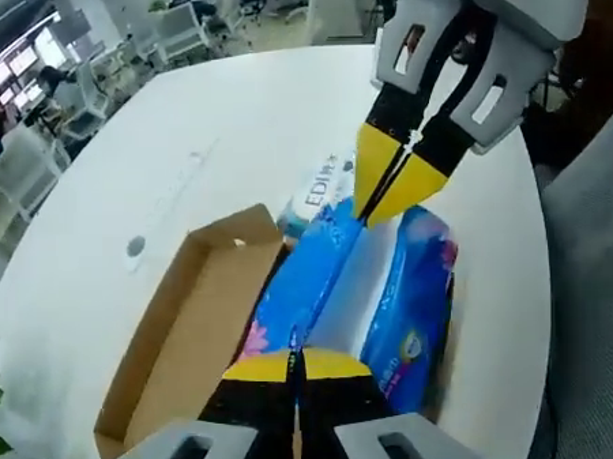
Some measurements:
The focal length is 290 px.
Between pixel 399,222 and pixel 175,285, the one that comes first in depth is pixel 399,222.
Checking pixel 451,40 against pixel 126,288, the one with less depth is pixel 451,40.
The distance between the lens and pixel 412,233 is 155 millimetres.
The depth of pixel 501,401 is 207 millimetres.
